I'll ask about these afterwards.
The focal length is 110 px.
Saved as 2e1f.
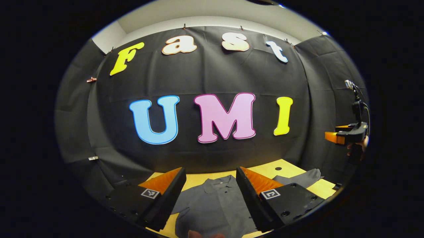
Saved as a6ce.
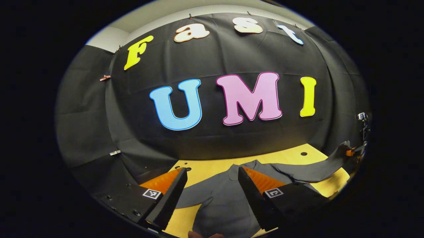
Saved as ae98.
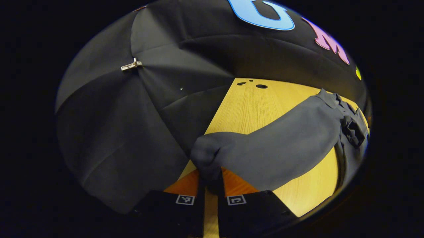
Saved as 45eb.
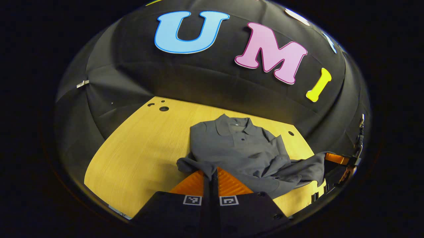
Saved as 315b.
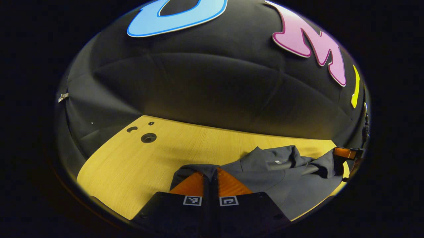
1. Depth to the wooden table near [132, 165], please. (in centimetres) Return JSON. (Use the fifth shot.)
{"answer_cm": 17}
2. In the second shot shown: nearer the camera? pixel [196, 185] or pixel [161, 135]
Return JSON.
{"answer": "pixel [196, 185]"}
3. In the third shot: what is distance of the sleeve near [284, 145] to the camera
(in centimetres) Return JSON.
{"answer_cm": 15}
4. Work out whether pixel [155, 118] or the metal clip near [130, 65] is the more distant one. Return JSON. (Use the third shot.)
{"answer": "pixel [155, 118]"}
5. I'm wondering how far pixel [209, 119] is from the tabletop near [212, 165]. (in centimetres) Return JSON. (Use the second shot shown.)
{"answer_cm": 36}
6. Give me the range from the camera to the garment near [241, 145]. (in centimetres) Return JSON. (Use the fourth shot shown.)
{"answer_cm": 39}
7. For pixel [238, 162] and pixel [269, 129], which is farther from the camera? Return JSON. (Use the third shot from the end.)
{"answer": "pixel [269, 129]"}
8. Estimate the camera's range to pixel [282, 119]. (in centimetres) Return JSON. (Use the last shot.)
{"answer_cm": 27}
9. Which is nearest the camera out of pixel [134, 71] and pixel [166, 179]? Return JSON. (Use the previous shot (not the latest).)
{"answer": "pixel [166, 179]"}
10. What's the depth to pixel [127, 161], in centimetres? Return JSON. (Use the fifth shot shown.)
{"answer_cm": 17}
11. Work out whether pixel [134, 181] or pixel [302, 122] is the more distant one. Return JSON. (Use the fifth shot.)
{"answer": "pixel [302, 122]"}
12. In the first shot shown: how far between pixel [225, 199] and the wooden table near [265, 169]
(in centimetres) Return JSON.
{"answer_cm": 39}
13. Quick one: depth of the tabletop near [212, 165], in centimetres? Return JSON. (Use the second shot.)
{"answer_cm": 67}
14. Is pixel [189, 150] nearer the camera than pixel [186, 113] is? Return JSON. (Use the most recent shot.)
{"answer": true}
